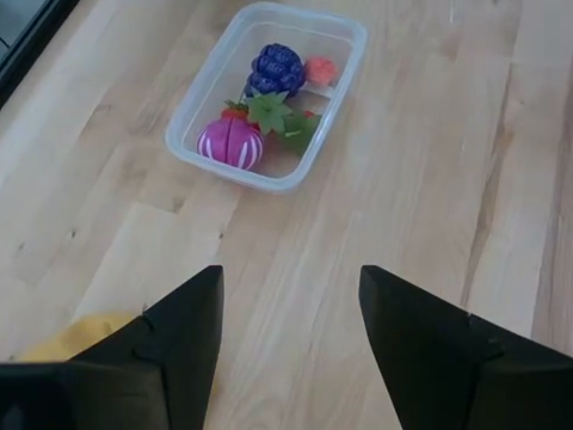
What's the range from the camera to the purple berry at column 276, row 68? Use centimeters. 32.7 centimeters.
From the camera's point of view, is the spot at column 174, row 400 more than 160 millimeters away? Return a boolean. False
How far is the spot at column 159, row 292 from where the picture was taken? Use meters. 0.309 meters.
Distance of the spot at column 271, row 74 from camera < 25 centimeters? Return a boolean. False
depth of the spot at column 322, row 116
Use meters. 0.307 meters.
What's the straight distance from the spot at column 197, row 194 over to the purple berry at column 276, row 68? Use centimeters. 12.7 centimeters.
